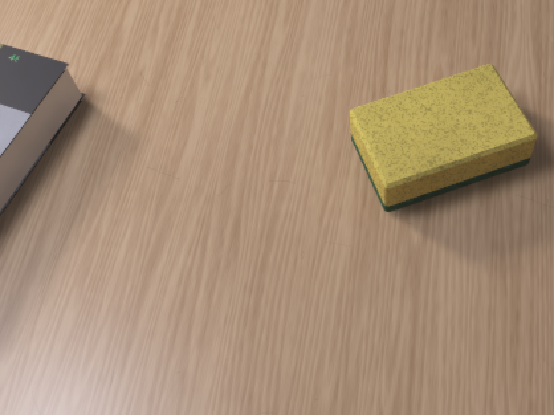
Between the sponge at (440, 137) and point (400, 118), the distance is 0.026 metres.
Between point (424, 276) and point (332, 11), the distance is 0.212 metres.
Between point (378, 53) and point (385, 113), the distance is 0.078 metres.
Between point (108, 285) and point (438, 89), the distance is 0.222 metres.
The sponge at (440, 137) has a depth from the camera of 0.403 metres.
